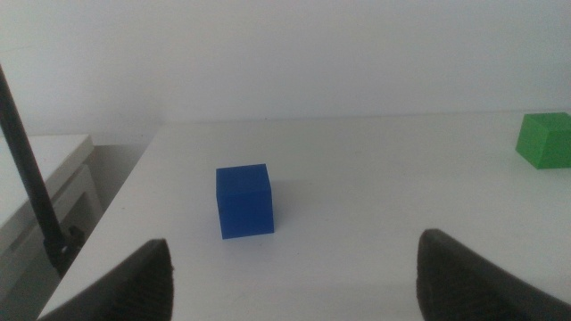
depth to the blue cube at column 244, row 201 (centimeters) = 36.1
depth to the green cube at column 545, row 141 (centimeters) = 45.5
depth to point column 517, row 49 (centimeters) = 57.6
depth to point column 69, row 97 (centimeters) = 63.5
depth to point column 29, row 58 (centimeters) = 60.8
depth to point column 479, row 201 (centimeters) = 41.8
